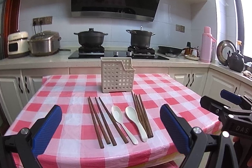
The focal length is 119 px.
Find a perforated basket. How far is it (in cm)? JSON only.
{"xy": [117, 77], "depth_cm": 51.4}
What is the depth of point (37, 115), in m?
0.330
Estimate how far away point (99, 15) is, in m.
1.120
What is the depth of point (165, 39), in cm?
140.8
